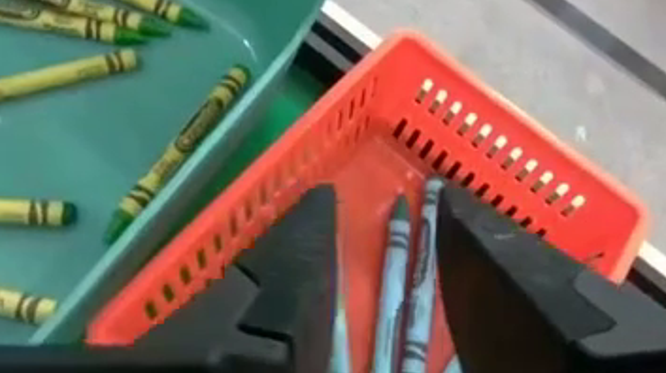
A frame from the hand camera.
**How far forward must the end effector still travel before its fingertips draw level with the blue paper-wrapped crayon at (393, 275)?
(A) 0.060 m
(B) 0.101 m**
B

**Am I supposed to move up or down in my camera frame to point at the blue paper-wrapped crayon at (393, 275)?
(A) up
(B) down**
B

